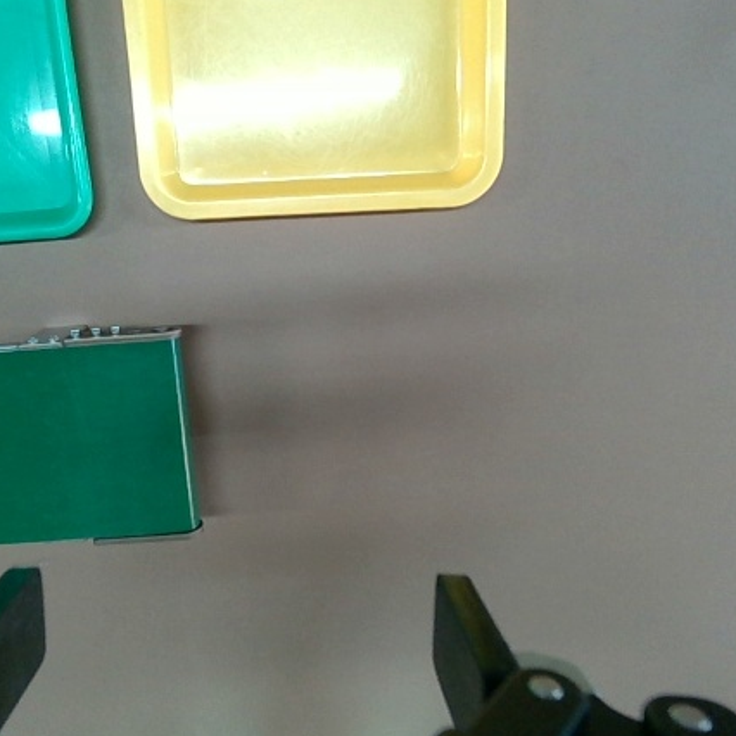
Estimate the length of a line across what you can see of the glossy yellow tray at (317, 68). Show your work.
Physical size ~ 26.4 cm
Edge pixels: (132, 74), (503, 74)
Apparent size = 503 - 132 = 371 px
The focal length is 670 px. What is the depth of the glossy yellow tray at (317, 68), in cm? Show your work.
Distance from the camera = focal length * physical size / apparent size = 670 * 26.4 / 371 = 47.7 cm
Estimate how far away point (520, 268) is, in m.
0.533
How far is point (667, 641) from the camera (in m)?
0.617
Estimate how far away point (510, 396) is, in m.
0.558
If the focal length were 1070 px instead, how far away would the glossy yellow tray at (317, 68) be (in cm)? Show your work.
Distance from the camera = focal length * physical size / apparent size = 1070 * 26.4 / 371 = 76.1 cm
